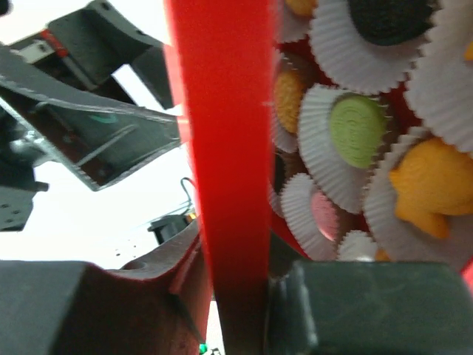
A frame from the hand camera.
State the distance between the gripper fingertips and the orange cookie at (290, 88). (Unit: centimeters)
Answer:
10.8
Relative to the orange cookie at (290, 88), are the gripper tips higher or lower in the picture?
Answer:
lower
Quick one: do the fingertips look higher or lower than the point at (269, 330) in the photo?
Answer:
higher
